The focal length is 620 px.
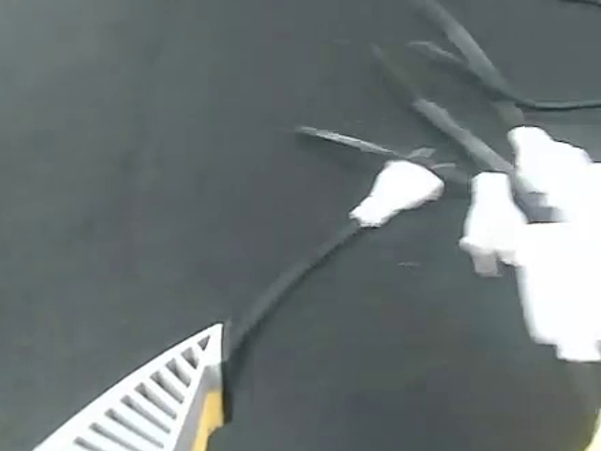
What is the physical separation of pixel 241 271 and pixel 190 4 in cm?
17.8

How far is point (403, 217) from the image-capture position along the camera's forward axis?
11.59 inches

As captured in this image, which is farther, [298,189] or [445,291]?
[298,189]

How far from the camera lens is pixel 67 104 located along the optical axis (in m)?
0.31

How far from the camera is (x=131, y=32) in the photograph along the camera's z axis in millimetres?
344

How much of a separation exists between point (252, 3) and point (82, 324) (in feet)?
0.71

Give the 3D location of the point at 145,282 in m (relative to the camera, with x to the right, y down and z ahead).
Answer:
(-0.067, 0.024, 0.263)

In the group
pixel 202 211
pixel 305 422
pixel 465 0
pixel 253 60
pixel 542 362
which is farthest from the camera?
pixel 465 0

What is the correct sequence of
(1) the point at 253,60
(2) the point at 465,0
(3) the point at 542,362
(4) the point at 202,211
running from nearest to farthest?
(3) the point at 542,362 < (4) the point at 202,211 < (1) the point at 253,60 < (2) the point at 465,0

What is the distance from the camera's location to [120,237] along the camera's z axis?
0.27 meters

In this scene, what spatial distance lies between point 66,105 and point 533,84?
0.25 meters

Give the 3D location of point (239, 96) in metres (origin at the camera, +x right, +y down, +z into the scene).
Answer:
(-0.032, -0.068, 0.325)

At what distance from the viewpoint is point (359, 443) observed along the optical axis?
0.24 m

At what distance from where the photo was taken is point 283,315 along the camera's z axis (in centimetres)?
26.1

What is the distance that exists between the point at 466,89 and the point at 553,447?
18.6 cm

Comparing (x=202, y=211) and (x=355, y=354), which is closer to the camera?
(x=355, y=354)

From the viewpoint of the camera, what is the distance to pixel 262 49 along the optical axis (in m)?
0.35

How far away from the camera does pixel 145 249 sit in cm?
27.1

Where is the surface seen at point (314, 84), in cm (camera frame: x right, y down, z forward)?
(0.8, -7.6, 33.5)

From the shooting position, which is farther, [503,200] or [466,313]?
[503,200]

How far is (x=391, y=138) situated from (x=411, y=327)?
0.10 m

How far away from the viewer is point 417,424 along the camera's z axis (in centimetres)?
24.4

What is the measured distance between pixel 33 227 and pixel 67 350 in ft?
0.20
